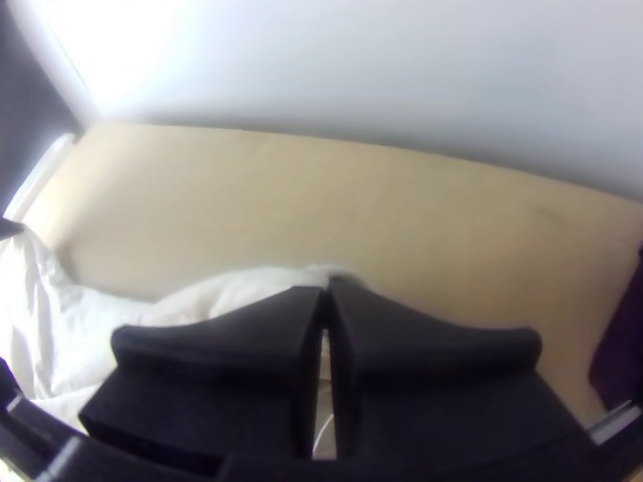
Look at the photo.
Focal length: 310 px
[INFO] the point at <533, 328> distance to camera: 15.8 cm.
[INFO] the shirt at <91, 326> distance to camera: 23.2 cm.
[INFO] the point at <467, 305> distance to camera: 18.0 cm.
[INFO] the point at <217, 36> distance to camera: 37.1 cm.
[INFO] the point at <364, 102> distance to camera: 37.3 cm.
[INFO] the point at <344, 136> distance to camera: 44.4 cm.
